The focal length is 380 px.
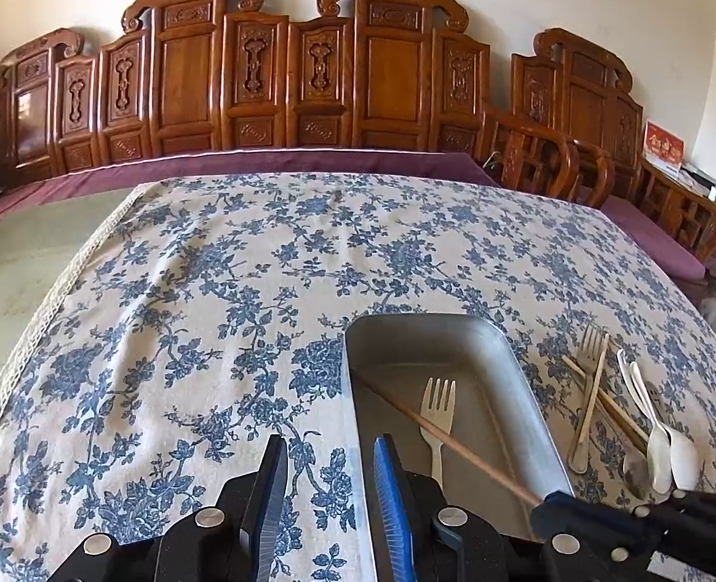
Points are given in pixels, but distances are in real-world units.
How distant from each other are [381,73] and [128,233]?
1044 mm

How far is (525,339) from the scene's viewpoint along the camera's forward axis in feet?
1.154

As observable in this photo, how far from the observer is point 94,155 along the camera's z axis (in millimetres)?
1113

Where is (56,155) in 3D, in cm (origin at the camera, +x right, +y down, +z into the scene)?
(-115.6, -60.2, 107.5)

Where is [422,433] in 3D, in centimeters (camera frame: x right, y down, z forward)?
(4.7, 9.9, 25.0)

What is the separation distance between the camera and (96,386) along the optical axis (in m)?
0.255

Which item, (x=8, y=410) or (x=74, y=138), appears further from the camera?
(x=74, y=138)

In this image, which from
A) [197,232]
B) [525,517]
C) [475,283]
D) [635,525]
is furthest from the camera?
[197,232]

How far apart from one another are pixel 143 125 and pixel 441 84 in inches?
41.32

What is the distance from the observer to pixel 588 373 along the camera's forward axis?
0.318 meters

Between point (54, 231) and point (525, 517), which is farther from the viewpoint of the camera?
point (54, 231)

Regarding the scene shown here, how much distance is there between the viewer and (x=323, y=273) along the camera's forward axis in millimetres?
404

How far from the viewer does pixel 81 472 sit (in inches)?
7.54

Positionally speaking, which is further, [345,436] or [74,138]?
[74,138]

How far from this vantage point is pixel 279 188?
0.595 m

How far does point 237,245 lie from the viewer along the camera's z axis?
0.439m

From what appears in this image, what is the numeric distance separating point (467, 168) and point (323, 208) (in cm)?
79.3

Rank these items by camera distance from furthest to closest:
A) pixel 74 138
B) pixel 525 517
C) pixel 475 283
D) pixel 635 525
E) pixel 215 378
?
pixel 74 138 > pixel 475 283 > pixel 215 378 > pixel 525 517 > pixel 635 525

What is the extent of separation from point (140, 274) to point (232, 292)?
0.128 meters

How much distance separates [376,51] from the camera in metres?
1.119

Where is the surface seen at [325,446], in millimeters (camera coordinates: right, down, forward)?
(-22, 104, 240)

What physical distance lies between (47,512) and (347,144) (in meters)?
1.277

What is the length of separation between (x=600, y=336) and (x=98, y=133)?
1571mm
